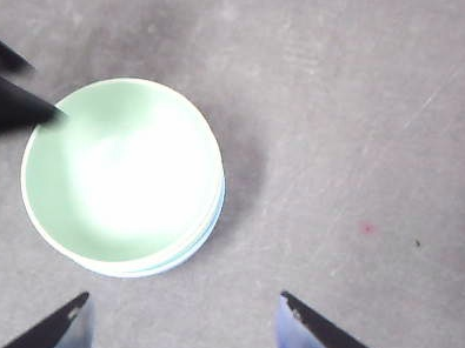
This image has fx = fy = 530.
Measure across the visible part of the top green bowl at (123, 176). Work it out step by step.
True size ~ 13.2 cm
Opposite edges: (68, 255), (173, 92)
Size in the image = sqrt((173 - 68)**2 + (255 - 92)**2) = 194 px
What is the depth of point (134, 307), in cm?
40.6
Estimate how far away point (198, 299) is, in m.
0.403
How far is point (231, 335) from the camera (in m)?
0.391
